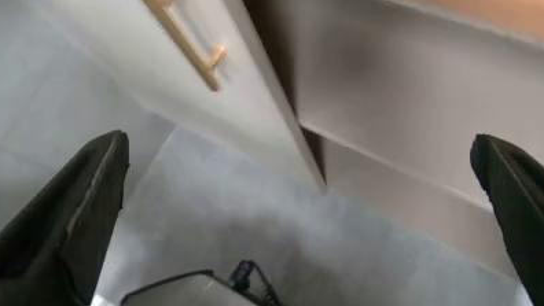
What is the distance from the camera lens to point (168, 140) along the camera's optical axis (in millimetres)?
1081

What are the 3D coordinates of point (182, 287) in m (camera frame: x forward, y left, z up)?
(0.764, 0.153, -0.229)

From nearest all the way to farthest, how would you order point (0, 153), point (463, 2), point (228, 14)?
point (463, 2)
point (228, 14)
point (0, 153)

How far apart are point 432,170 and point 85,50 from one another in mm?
585

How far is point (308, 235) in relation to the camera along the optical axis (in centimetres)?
92.6

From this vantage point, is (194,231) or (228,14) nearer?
(228,14)

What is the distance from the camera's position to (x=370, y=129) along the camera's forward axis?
544 millimetres

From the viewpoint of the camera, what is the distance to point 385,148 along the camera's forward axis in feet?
1.745

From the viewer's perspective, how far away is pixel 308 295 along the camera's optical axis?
892 mm

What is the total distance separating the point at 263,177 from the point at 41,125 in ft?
1.466

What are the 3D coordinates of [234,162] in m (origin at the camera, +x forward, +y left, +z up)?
(1.022, 0.085, -0.021)

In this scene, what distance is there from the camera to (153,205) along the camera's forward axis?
104.4 cm

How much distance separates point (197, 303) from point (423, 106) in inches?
18.87

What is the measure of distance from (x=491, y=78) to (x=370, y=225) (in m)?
0.446

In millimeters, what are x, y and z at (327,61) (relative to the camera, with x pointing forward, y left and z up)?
(588, -72, 120)

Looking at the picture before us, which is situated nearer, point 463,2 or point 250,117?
point 463,2

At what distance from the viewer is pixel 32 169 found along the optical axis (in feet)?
2.617

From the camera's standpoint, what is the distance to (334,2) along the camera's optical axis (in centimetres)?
60.7

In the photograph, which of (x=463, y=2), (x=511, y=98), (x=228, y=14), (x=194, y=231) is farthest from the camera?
(x=194, y=231)

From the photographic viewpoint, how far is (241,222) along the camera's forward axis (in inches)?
38.34

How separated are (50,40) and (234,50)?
450 mm

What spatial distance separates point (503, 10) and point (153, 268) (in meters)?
0.957
